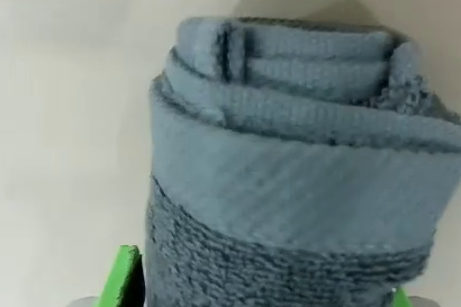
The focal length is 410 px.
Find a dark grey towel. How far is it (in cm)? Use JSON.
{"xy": [301, 198], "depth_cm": 7.5}
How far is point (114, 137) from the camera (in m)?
0.171
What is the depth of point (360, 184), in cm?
7.6
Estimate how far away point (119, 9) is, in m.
0.147
